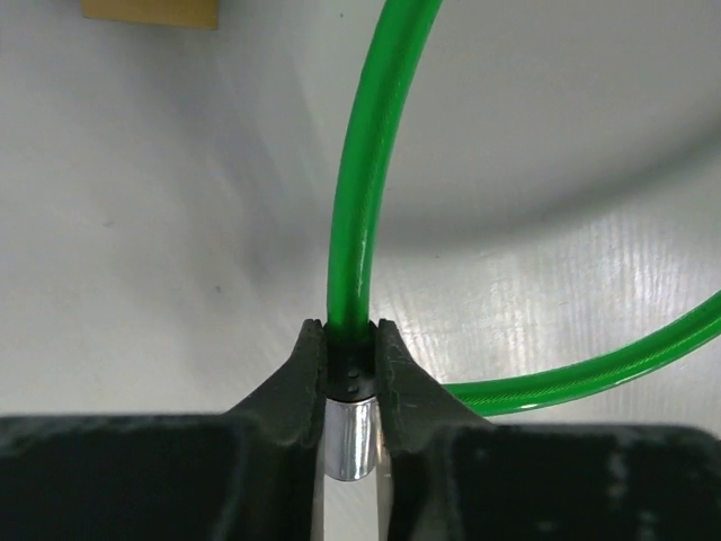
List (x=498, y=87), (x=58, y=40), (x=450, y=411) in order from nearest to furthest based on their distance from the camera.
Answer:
(x=450, y=411), (x=58, y=40), (x=498, y=87)

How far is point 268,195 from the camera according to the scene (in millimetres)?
160

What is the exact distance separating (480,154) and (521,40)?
37 mm

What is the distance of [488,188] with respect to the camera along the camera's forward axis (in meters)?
0.176

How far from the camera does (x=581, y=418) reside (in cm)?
27.2

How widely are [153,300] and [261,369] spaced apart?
0.053m

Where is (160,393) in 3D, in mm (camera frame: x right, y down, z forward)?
(-82, 51, 198)

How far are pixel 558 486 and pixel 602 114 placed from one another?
0.545ft

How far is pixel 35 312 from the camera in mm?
166

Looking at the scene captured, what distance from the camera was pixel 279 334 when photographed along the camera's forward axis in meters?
0.193

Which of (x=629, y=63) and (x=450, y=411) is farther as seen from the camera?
(x=629, y=63)

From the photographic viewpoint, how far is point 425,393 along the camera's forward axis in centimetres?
8.9

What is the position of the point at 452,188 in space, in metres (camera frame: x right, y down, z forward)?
(0.033, -0.029, 0.173)

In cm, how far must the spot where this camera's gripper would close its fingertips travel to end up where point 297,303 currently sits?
4.4

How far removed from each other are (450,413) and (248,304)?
0.118 metres

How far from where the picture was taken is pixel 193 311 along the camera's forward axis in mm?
179

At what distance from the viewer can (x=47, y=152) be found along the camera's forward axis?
0.139 metres

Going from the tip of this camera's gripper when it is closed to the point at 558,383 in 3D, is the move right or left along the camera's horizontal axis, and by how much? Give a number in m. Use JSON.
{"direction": "right", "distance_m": 0.072}

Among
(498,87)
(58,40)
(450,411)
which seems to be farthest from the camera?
(498,87)

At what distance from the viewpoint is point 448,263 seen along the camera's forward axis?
191 mm

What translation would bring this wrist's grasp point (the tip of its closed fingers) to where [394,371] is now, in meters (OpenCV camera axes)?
(0.009, 0.004, -0.044)

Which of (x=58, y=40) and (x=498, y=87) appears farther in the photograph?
(x=498, y=87)

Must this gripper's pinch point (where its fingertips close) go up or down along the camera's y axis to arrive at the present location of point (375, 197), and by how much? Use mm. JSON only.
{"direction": "up", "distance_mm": 36}

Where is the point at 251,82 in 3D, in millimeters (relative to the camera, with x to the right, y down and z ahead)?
(-31, -54, 140)

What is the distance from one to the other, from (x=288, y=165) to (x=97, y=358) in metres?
0.105

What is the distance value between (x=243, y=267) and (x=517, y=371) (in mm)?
144
